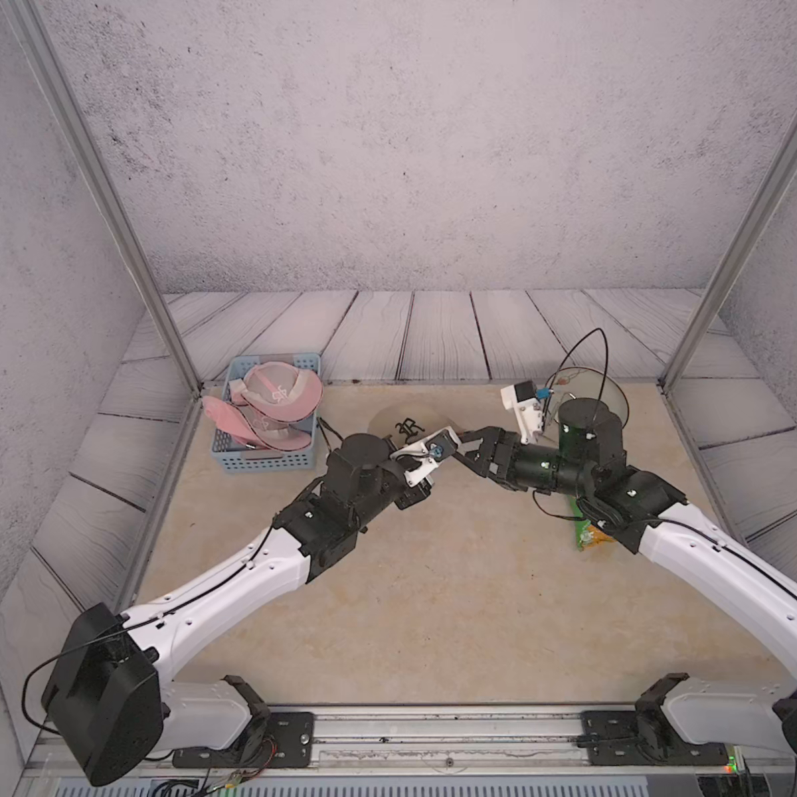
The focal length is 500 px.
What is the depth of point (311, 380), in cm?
114.7
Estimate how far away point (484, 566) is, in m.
0.928
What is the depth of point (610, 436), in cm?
55.4
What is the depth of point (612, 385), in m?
0.969
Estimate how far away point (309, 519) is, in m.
0.578
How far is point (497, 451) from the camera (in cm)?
64.0
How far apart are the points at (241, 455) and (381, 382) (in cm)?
41.2
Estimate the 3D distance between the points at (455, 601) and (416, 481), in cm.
32.7
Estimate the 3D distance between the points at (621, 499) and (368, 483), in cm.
28.2
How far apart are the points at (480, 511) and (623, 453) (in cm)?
46.8
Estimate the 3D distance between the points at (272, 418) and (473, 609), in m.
0.542
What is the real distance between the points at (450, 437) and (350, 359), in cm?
62.7
